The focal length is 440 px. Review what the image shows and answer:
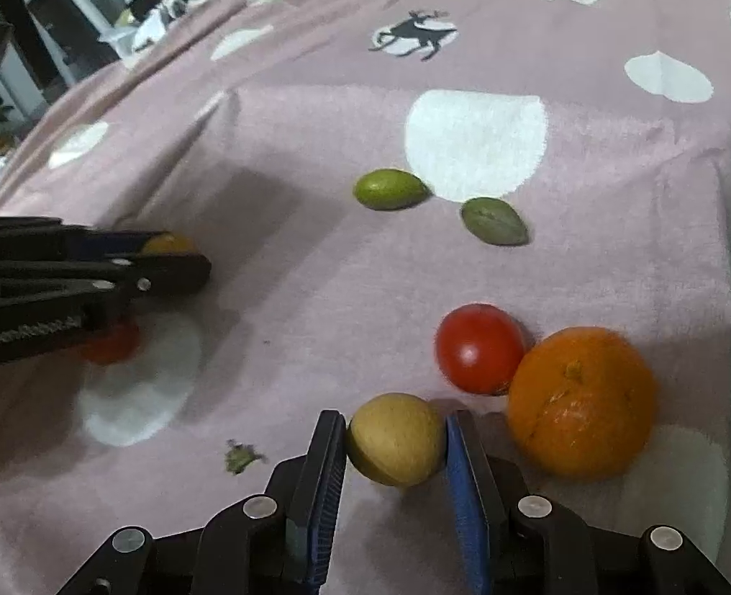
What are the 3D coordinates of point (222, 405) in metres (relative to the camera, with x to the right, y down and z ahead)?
(-0.056, 0.042, 0.164)

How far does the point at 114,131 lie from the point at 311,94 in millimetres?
236

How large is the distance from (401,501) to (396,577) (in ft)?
0.08

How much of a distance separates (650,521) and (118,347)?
21.2 centimetres

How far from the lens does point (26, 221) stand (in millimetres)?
170

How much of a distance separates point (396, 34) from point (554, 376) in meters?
0.32

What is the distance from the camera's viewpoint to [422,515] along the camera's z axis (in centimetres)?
12.4

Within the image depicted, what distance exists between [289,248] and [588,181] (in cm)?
13.9

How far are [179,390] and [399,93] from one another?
6.98 inches

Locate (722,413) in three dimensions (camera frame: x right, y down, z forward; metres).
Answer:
(0.096, 0.031, 0.088)

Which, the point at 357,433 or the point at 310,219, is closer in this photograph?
the point at 357,433

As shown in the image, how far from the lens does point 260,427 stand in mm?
155

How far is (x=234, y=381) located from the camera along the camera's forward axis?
0.556 ft

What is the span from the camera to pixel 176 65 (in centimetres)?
39.8

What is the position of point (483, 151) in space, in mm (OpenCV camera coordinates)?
(54, -69, 196)

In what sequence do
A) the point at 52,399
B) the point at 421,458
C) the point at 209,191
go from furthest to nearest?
the point at 209,191 → the point at 52,399 → the point at 421,458

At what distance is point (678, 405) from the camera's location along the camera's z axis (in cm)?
10.1

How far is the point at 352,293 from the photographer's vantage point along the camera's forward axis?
0.18 m

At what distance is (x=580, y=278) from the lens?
152mm

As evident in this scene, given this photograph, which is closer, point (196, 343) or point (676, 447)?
point (676, 447)

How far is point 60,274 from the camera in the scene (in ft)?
0.42

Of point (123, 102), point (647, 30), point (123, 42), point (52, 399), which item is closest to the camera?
point (52, 399)

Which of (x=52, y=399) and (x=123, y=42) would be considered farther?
(x=123, y=42)
